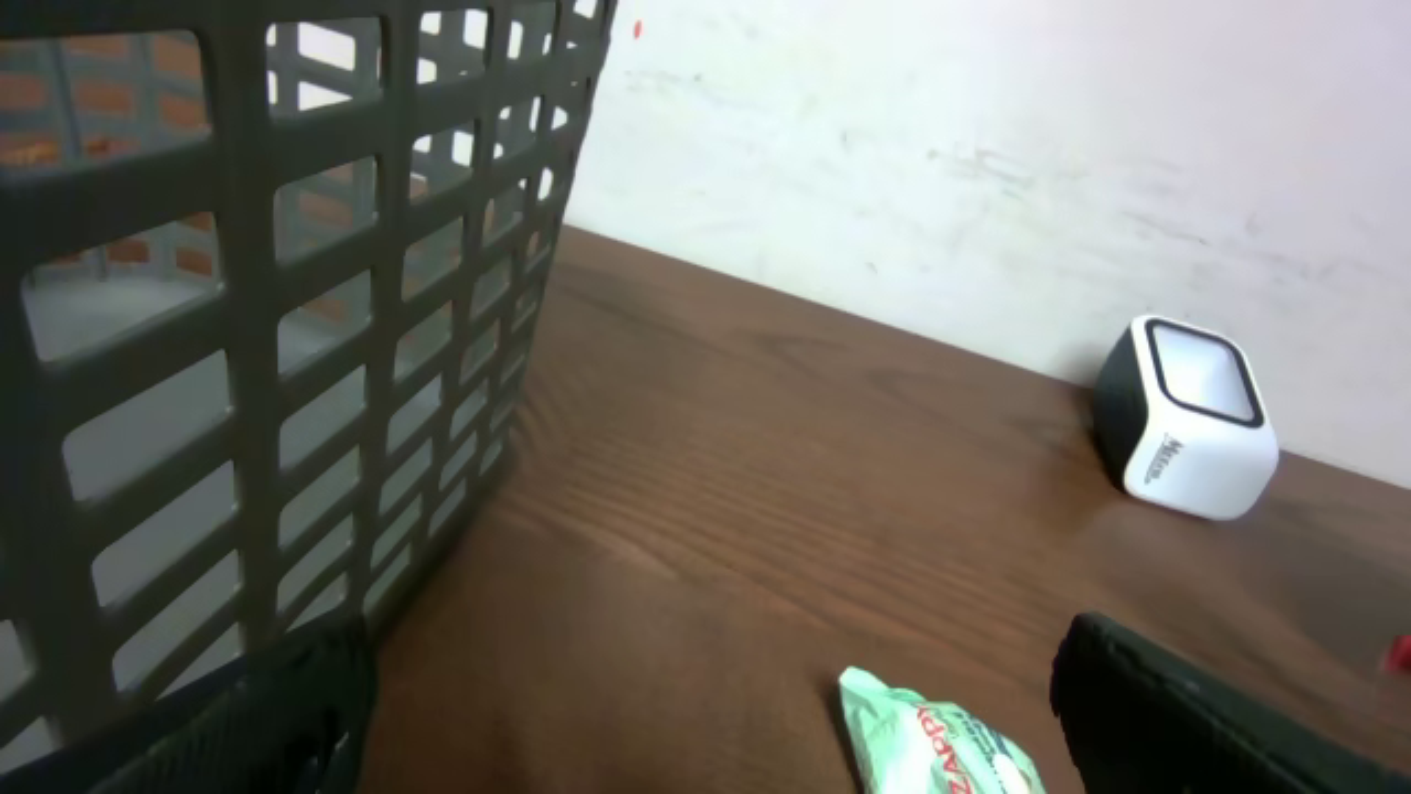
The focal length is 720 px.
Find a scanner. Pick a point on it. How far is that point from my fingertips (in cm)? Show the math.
Where the fingertips would meet: pixel (703, 651), depth ~ 9.5 cm
Scanner: pixel (1191, 420), depth ~ 44.5 cm
Forward = object depth - fingertip depth = 44.5 - 9.5 = 35.0 cm
Right of the fingertips ~ 30.2 cm
Down from the fingertips ~ -2.0 cm
Total distance = sqrt(forward**2 + right**2 + down**2) = sqrt(35.0**2 + 30.2**2 + (-2.0)**2) = 46.3 cm
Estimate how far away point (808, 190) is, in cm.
57.3
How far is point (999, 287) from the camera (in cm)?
57.7
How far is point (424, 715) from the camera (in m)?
0.246
